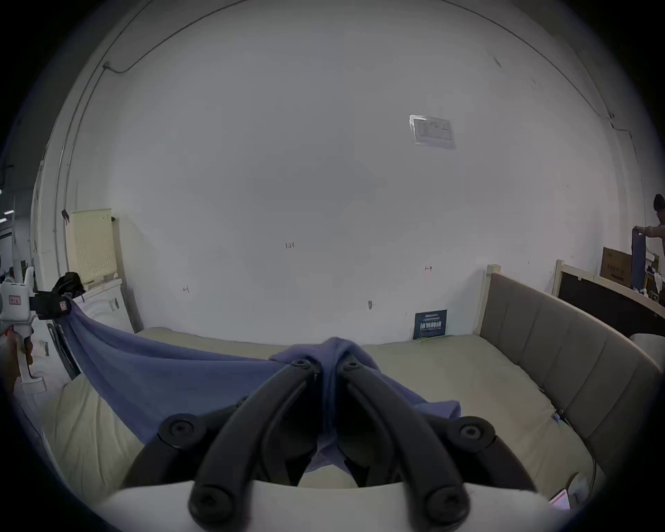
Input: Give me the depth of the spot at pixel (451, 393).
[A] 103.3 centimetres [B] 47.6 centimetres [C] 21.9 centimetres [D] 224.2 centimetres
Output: [B]
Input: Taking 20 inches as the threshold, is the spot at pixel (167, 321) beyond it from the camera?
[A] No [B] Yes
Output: [B]
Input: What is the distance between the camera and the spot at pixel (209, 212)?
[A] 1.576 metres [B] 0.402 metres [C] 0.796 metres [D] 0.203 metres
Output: [C]
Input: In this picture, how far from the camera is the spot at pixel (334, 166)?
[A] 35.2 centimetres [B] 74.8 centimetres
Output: [B]
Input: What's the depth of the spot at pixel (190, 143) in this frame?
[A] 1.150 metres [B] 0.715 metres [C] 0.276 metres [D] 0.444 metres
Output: [B]
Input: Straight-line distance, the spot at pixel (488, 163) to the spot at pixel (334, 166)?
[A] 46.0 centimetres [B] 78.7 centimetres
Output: [B]
